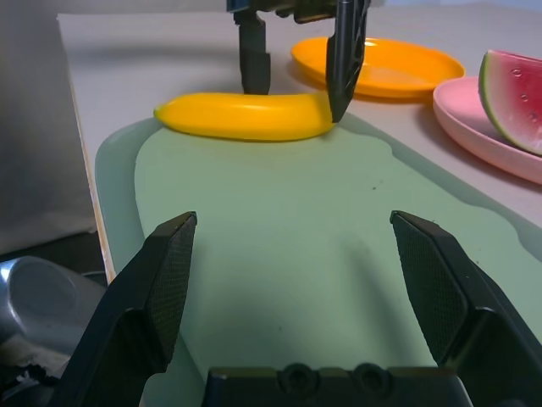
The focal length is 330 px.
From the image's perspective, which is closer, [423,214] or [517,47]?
[423,214]

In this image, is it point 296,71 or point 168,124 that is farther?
point 296,71

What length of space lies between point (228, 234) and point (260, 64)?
0.172 metres

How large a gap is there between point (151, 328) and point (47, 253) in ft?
4.419

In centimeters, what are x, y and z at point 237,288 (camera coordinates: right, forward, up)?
(-1.4, 15.5, -4.0)

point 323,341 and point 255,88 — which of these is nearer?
point 323,341

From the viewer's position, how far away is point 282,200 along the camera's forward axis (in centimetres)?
20.8

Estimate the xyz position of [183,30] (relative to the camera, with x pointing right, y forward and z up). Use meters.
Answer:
(-0.132, 0.523, 0.272)

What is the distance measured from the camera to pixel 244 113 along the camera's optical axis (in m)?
0.251

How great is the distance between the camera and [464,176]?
23.9cm

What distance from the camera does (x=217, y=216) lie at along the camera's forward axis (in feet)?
0.636

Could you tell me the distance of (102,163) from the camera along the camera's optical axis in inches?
9.15

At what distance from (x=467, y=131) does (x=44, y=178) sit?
1.160 metres

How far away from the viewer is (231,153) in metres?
0.249

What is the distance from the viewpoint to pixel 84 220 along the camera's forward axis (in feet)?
3.943

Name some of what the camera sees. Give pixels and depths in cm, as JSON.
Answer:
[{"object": "pink plate", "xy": [471, 119], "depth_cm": 30.5}]

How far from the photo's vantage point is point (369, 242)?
18.2cm

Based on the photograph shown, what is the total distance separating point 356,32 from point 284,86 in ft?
0.479
